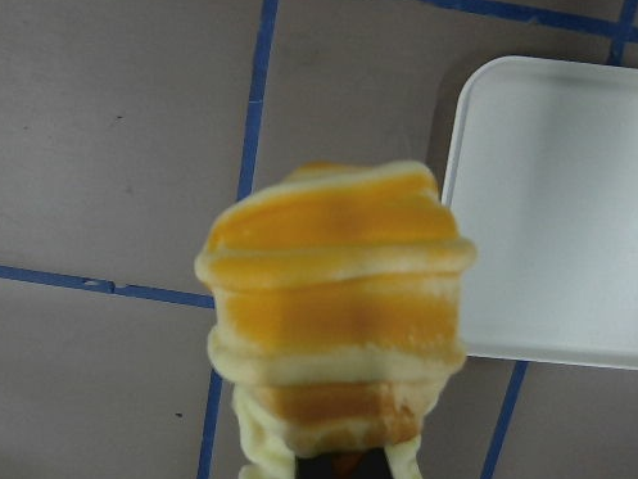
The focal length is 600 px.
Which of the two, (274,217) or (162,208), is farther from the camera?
(162,208)

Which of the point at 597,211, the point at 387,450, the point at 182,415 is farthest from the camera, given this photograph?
the point at 182,415

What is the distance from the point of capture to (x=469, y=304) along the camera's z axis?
1.511ft

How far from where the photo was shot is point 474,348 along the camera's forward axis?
466 millimetres

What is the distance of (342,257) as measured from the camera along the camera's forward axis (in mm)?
143

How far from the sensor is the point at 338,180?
0.504 feet

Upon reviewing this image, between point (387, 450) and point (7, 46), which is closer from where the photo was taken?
point (387, 450)

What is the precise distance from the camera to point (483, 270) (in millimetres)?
453

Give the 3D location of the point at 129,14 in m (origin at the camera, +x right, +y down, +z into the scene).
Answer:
(-0.126, -0.149, 0.393)

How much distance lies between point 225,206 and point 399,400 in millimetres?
307

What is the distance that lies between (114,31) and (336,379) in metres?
0.338

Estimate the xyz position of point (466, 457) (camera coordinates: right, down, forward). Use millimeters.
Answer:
(124, 183, 504)

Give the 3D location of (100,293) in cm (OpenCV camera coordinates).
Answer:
(-16.7, 4.1, 44.9)

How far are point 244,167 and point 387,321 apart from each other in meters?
0.297

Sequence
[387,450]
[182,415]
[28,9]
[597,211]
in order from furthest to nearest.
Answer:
[182,415] > [597,211] > [28,9] > [387,450]

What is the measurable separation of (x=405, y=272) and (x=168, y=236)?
32.0 centimetres

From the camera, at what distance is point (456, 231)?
0.155m

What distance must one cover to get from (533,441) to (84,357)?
37.4 cm

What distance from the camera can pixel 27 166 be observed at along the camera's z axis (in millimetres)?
419

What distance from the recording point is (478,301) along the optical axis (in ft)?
1.510

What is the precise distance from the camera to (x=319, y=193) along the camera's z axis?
0.151m

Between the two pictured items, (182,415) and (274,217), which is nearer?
(274,217)

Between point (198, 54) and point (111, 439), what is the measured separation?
1.039 feet
